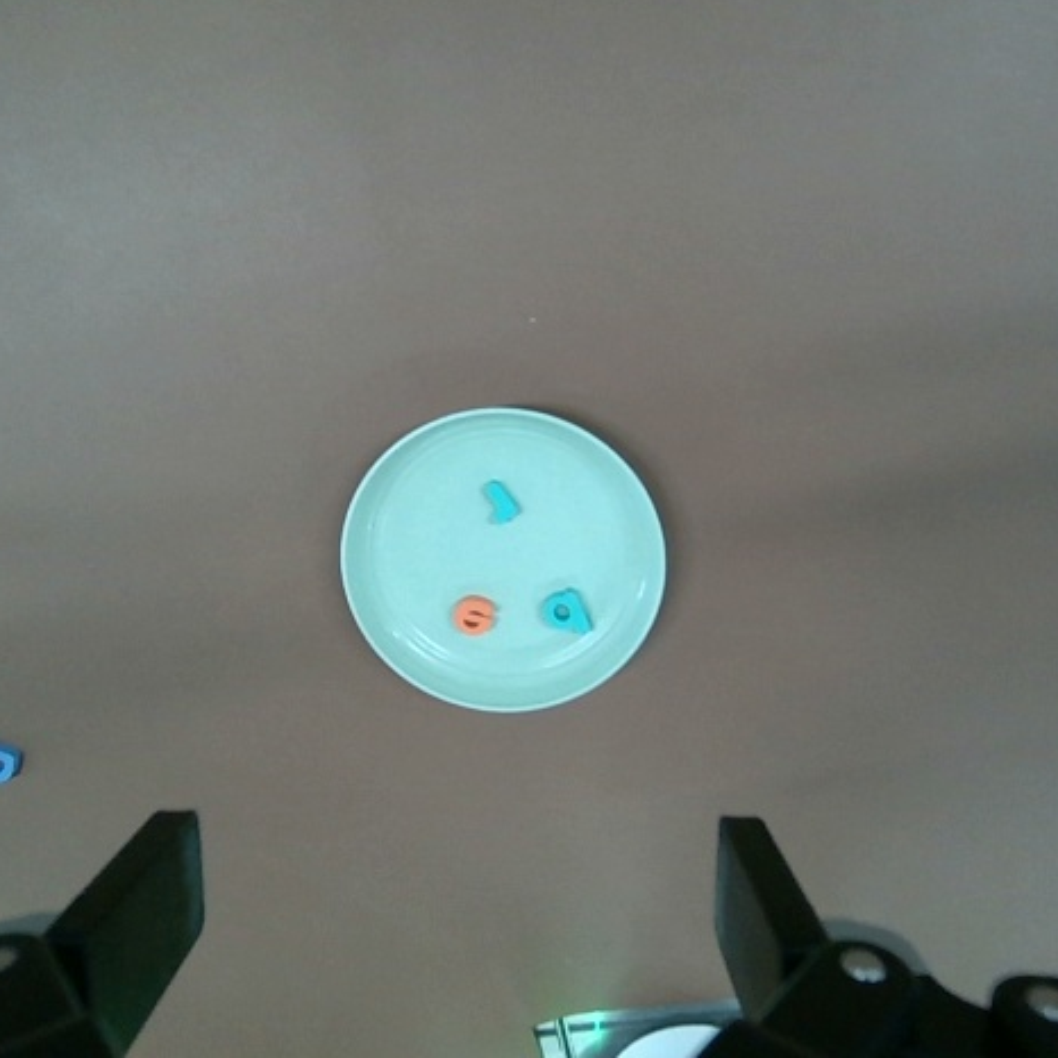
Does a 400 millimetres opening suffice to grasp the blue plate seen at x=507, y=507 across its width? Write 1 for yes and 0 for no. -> 1
